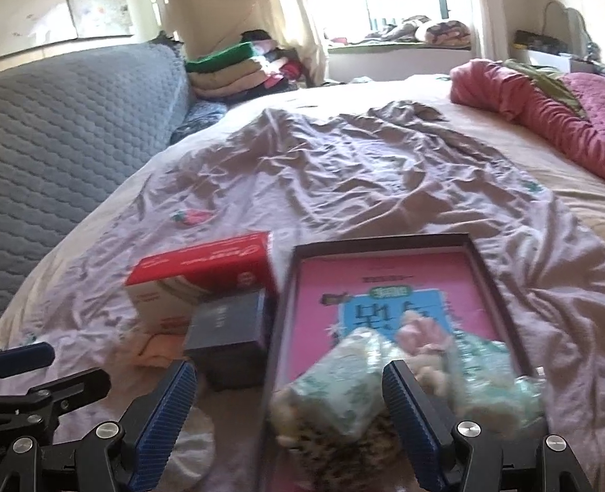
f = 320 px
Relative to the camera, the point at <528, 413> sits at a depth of 16cm.
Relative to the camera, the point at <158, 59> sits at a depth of 141cm.
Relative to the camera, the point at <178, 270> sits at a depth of 33cm.
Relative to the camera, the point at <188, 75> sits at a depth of 171cm.
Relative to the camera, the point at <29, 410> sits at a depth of 9cm.
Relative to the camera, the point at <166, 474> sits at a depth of 20cm.
